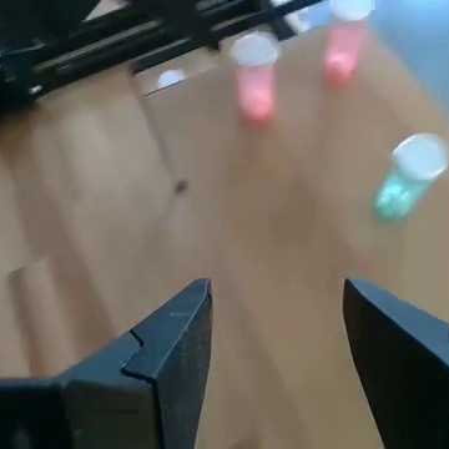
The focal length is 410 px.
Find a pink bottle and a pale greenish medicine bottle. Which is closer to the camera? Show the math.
Pink bottle: at (256, 49), depth ≈ 25.1 cm
Pale greenish medicine bottle: at (422, 154), depth ≈ 21.4 cm
Depths: 21.4 < 25.1
Answer: pale greenish medicine bottle
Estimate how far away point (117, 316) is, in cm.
40.0
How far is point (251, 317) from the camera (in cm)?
24.7
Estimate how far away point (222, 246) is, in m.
0.266
